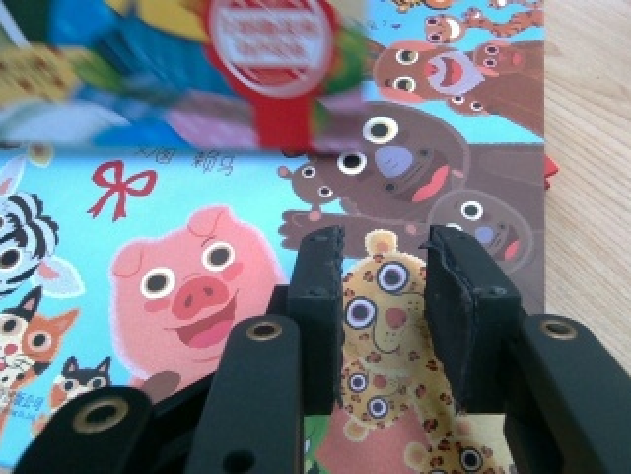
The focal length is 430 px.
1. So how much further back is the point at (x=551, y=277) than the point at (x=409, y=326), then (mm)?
The point at (x=551, y=277) is farther by 22 millimeters.
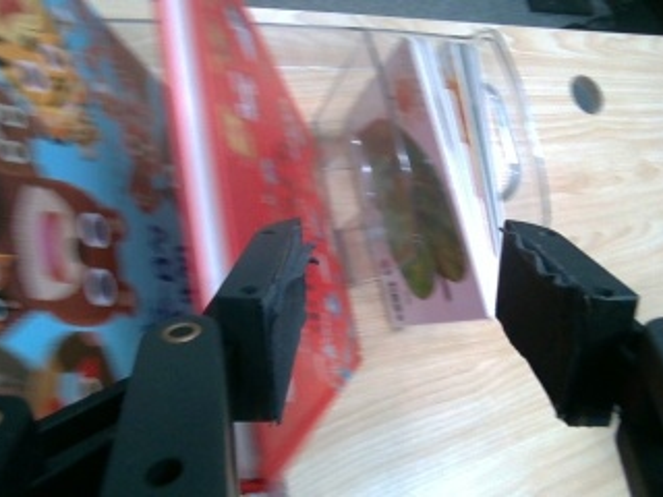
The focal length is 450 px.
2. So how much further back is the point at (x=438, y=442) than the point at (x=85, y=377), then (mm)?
The point at (x=438, y=442) is farther by 238 millimeters.
